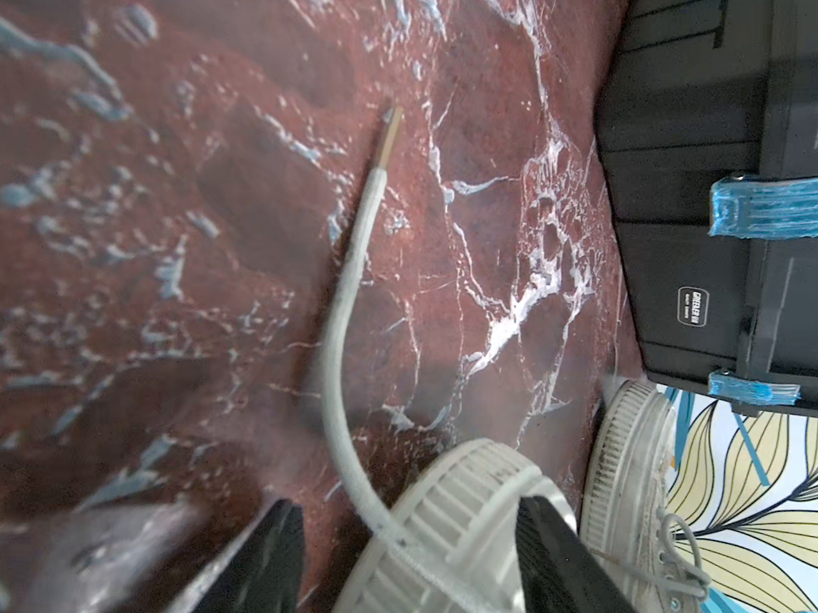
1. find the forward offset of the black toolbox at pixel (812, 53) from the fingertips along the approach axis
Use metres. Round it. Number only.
0.17
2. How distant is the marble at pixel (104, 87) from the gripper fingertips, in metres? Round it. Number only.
0.10
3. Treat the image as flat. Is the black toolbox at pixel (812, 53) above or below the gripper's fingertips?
above
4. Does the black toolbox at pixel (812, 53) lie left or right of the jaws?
right
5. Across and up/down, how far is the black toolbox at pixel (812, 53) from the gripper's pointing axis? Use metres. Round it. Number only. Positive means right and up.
(0.20, 0.09)
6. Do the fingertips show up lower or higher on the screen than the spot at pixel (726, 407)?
lower
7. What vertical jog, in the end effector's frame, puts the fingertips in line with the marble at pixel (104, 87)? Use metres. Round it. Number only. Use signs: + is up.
0.08
